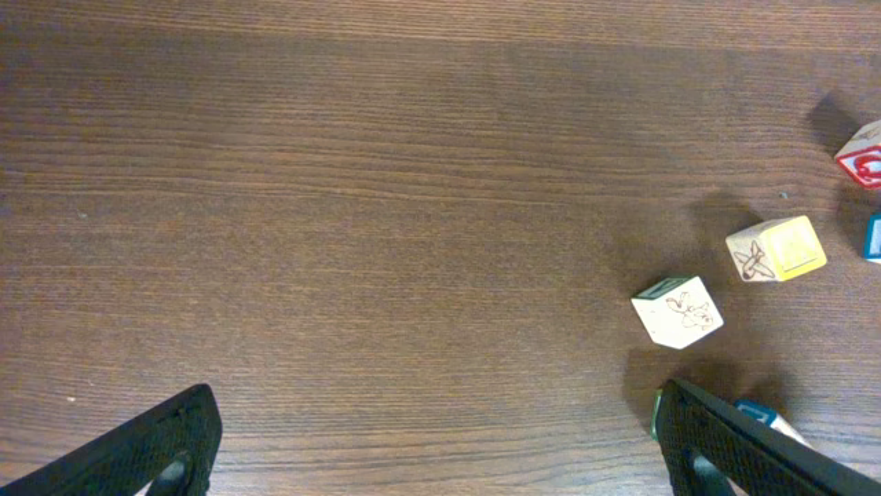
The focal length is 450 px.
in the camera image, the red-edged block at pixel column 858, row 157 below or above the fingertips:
above
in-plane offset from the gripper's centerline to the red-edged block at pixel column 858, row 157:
25.9 cm right and 0.2 cm up
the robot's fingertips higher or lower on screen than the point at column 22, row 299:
lower
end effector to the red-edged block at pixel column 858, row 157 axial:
20.2 cm
